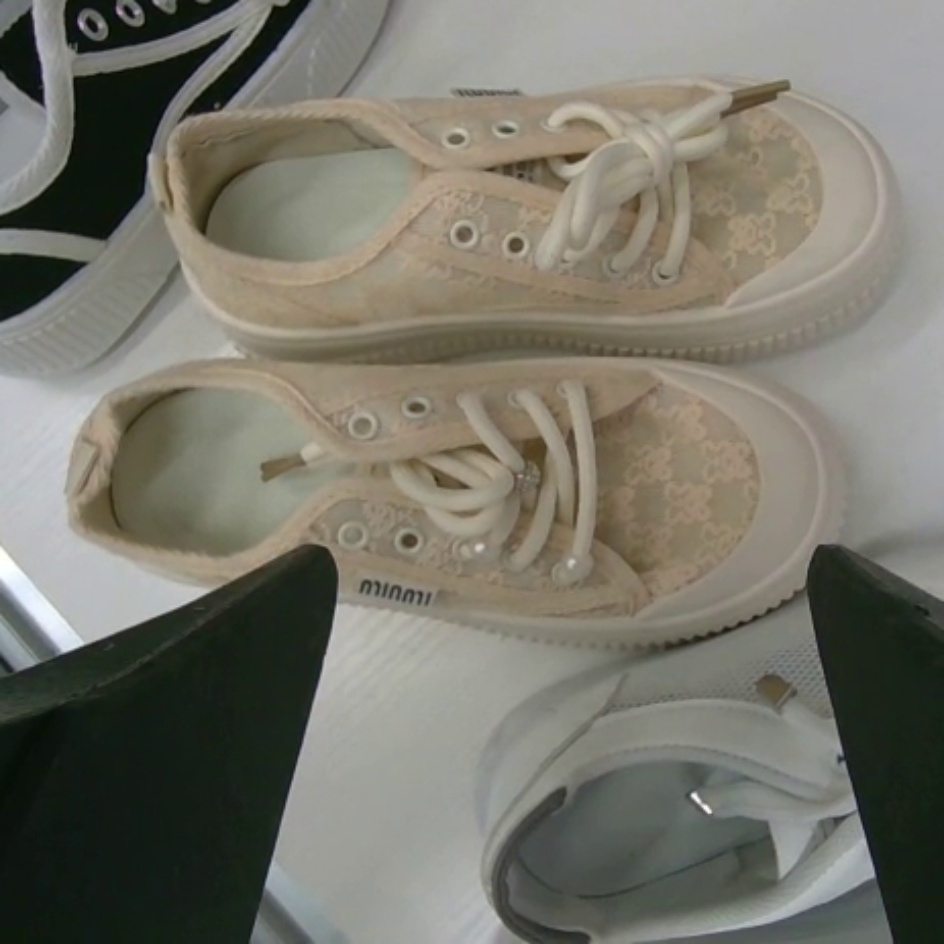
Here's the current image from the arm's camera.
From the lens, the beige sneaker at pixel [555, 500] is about 22.9 cm away.
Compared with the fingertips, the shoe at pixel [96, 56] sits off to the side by 15.1 cm to the left.
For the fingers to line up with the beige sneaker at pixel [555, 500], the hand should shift 0.6 cm to the left.
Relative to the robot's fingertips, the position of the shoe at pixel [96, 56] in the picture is higher.
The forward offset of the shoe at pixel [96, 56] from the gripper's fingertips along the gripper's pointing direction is 17.8 cm.
